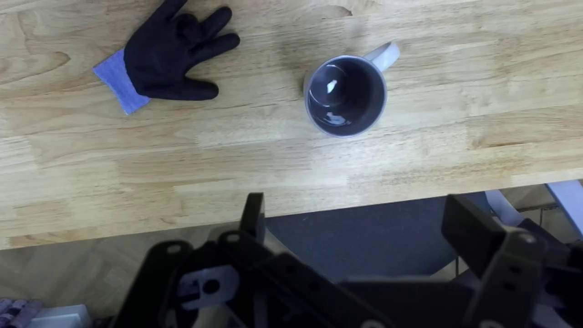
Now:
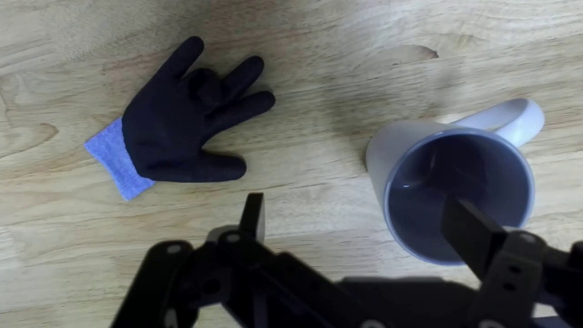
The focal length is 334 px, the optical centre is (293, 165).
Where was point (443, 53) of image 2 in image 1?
[355, 12]
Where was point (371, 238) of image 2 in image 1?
[307, 144]
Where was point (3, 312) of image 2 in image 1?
[23, 206]
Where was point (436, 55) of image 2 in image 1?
[351, 14]
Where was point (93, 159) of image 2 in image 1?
[100, 81]
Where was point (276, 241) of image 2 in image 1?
[239, 147]
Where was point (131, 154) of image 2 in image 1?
[131, 77]
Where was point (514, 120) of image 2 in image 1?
[382, 53]
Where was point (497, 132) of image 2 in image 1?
[372, 61]
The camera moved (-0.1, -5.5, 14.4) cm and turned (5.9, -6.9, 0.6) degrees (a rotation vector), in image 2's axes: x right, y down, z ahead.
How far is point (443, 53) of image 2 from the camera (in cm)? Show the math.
Match in image 1: (355, 12)
Lens distortion: small
Corrected for the turn = (355, 12) rotated by (-5.9, 6.9, -0.6) degrees = (393, 47)
Parallax in x = 393 - 443 = -50 px
Pixels from centre = 393 - 293 = 100 px
Depth = (focal length * move right - pixels from centre * move ahead) / parallax = (334 * (-0.1) - 100 * 14.4) / (-50) = (-33.4 - 1440) / (-50) = -1473.4 / (-50) = 29.5 cm
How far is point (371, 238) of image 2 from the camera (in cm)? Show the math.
Match in image 1: (307, 144)
Lens distortion: small
Corrected for the turn = (307, 144) rotated by (-5.9, 6.9, -0.6) degrees = (348, 178)
Parallax in y = 178 - 238 = -60 px
Pixels from centre = 178 - 165 = 13 px
Depth = (focal length * move down - pixels from centre * move ahead) / parallax = (334 * (-5.5) - 13 * 14.4) / (-60) = (-1837 - 187.2) / (-60) = -2024.2 / (-60) = 33.7 cm
